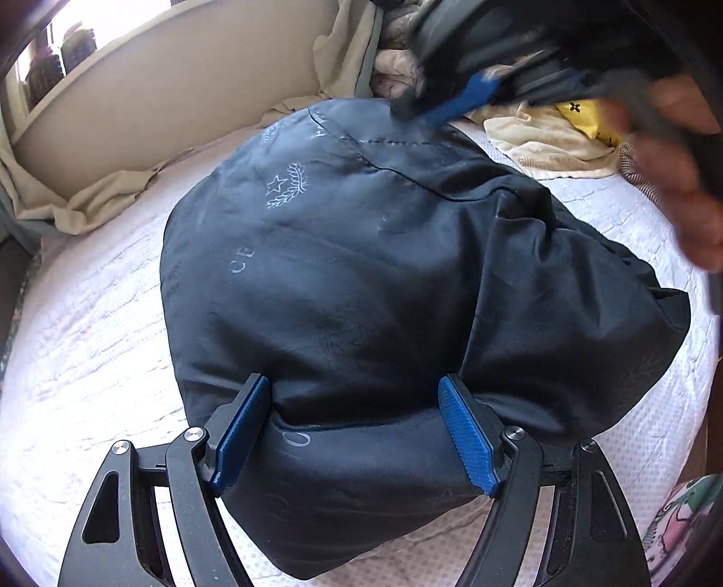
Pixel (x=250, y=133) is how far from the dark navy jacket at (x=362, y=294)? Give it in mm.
830
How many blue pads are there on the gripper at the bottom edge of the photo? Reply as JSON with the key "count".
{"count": 2}
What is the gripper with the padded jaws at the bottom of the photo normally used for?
Grasping and picking things up
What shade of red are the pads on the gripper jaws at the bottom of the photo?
The pads aren't red; they are blue.
